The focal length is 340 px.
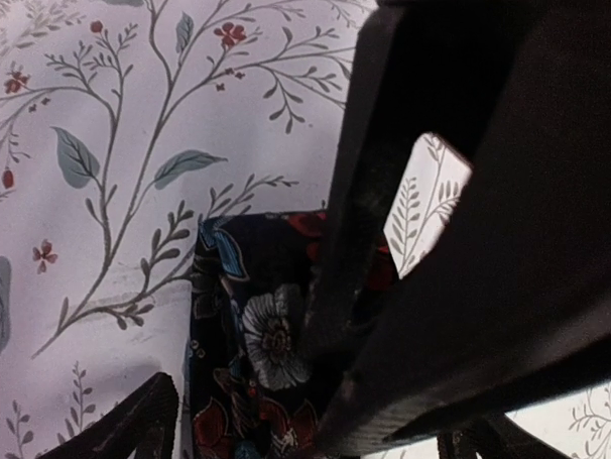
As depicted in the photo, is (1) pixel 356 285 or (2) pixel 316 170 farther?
(2) pixel 316 170

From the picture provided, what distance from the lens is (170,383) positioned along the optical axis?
9.3 cm

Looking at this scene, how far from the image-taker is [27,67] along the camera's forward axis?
0.366 feet

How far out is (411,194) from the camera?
14.1 cm

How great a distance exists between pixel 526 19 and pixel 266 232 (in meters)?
0.069

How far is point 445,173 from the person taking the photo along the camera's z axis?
149mm

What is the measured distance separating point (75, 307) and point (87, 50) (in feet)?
0.372

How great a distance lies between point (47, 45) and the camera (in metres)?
0.117

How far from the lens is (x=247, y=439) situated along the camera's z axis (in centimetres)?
8.8

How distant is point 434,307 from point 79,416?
0.116 metres

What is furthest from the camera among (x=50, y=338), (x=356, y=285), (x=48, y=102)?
(x=48, y=102)

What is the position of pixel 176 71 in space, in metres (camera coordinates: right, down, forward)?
(-0.055, -0.067, 0.129)

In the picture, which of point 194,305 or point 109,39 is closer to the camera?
point 194,305

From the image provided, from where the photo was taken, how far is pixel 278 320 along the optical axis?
0.075 m

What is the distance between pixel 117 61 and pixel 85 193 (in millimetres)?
64

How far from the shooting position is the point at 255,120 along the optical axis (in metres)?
0.132

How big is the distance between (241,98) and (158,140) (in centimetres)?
3.8

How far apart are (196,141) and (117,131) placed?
32 millimetres

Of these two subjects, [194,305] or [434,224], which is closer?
[194,305]

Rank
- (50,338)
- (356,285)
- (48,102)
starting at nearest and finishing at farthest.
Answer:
(356,285) → (50,338) → (48,102)

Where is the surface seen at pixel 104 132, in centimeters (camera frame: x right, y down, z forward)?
(-7.8, -3.7, 11.4)

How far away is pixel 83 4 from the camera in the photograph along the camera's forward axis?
0.418 ft

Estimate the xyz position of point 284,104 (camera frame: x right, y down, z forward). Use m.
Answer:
(-0.009, -0.052, 0.137)
